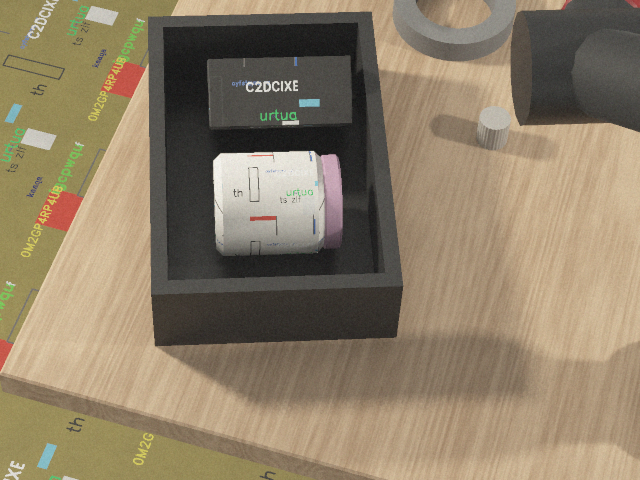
- Straight-line distance, the box at (279, 92) to the cap at (493, 128), in feet?
- 0.7 ft
- please estimate depth for the cap at (493, 128)
I need it in feet.
- 5.1 ft
- What's the z-distance of the jar at (277, 203) from the camera, in feet?
- 4.7 ft
- The box at (279, 92) is how far from the camera, in feet?
- 4.9 ft
- farther from camera: pixel (18, 174) than pixel (293, 228)?
- yes
- camera to pixel (239, 280) distance pls
I need it in feet.
- 4.5 ft
- Is the separation between pixel (565, 111) and the camera under 10 ft?
- yes
